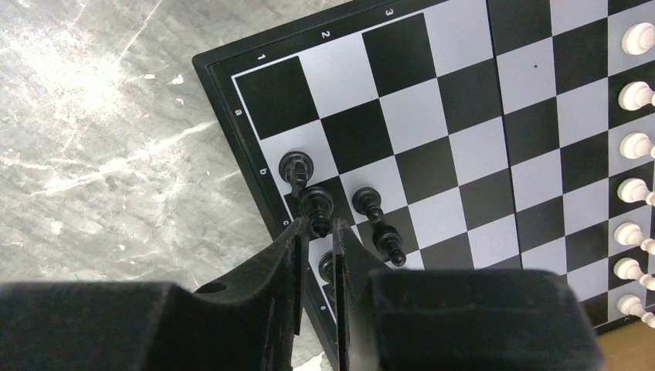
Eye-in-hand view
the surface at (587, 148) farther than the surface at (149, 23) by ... 0.041 metres
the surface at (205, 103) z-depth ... 0.173 metres
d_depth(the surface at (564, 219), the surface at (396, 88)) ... 0.045 metres
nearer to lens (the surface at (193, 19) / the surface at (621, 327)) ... the surface at (193, 19)
